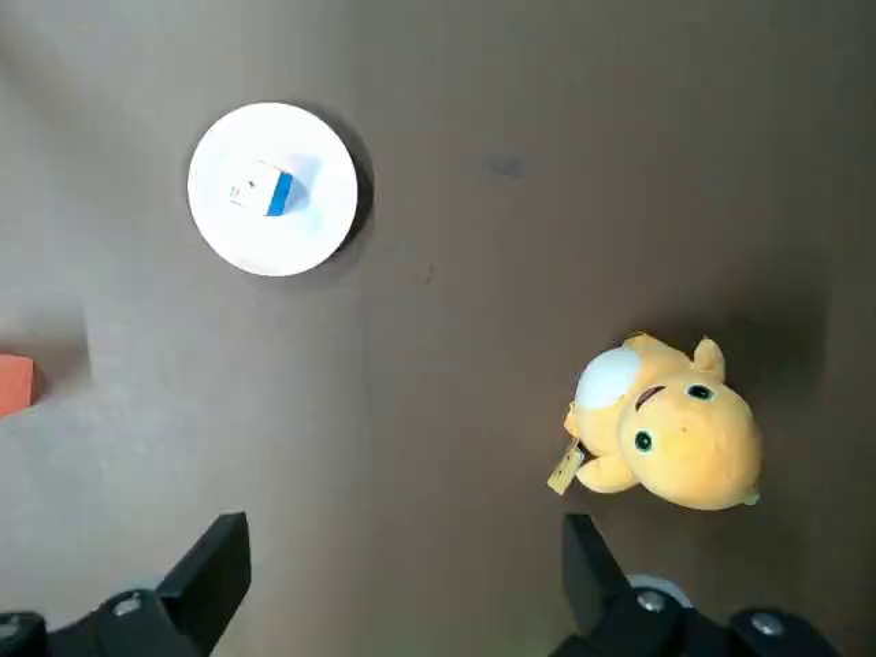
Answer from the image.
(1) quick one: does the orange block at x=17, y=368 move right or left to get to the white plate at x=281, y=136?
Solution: Right.
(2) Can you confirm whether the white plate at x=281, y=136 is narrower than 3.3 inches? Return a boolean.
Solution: False
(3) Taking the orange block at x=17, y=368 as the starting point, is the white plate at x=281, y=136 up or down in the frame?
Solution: Up.
